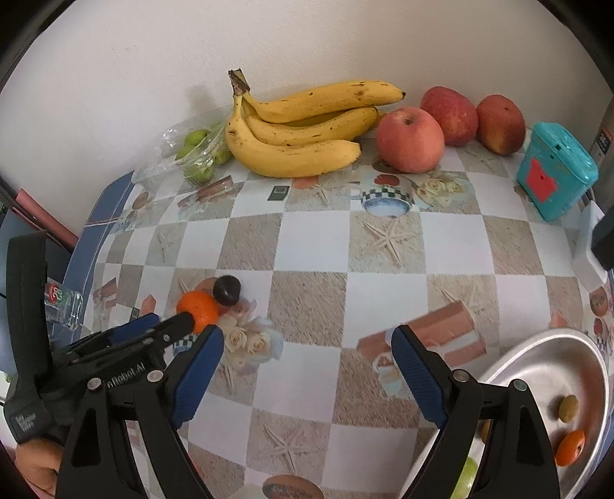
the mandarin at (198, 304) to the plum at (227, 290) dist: 3.0cm
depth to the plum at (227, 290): 19.6cm
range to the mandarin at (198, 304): 19.0cm
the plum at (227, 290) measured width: 2.5cm
